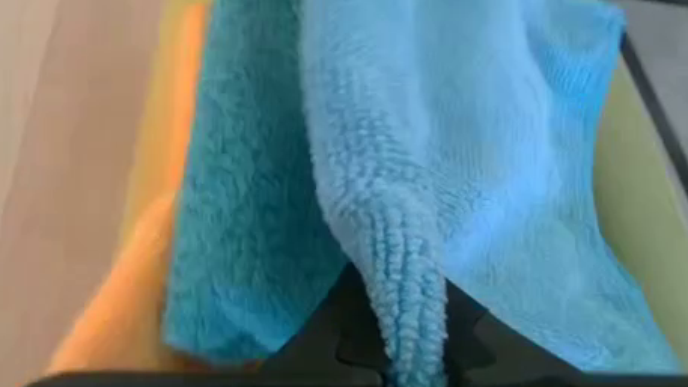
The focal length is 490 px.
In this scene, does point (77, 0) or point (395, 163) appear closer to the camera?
point (395, 163)

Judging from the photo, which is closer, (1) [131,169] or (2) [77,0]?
(1) [131,169]

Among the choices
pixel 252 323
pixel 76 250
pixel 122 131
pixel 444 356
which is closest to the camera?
pixel 444 356

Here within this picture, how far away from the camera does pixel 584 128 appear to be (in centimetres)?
23.6

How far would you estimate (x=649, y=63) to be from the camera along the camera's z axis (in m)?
1.81

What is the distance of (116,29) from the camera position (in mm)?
233

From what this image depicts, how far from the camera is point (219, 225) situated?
0.13 metres

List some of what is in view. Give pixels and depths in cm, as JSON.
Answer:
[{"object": "darker green towel", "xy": [241, 249], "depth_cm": 13.1}]

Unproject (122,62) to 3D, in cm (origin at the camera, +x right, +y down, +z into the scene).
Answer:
(-10.4, -6.2, 22.6)

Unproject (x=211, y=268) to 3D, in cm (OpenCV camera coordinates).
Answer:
(-3.4, 1.9, 12.5)

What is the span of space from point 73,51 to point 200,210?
14.4cm

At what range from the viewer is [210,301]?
0.402 feet

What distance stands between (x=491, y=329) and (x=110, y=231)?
0.17 meters

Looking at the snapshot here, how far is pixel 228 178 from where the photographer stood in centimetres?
13.7

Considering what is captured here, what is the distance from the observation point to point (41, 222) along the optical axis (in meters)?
0.18

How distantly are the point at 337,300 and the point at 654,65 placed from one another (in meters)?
2.13

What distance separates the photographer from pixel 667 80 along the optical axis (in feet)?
5.88

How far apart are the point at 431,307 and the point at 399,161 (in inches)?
1.32
